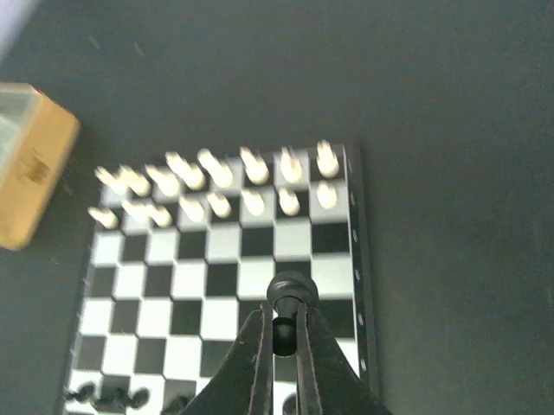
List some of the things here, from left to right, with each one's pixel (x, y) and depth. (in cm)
1. white chess piece: [106, 218], 33.9 cm
2. white chess piece: [119, 184], 34.9 cm
3. white chess piece: [138, 211], 33.0 cm
4. white chess piece: [138, 182], 33.7 cm
5. white chess piece: [160, 215], 32.1 cm
6. white chess piece: [167, 182], 33.0 cm
7. chessboard: [169, 290], 30.4 cm
8. white chess piece: [191, 174], 32.4 cm
9. white chess piece: [194, 210], 31.4 cm
10. white chess piece: [220, 205], 30.6 cm
11. white chess piece: [221, 173], 31.4 cm
12. white chess piece: [254, 201], 30.0 cm
13. white chess piece: [256, 169], 30.7 cm
14. white chess piece: [289, 203], 29.1 cm
15. white chess piece: [291, 166], 29.3 cm
16. white chess piece: [326, 194], 28.3 cm
17. white chess piece: [327, 162], 29.0 cm

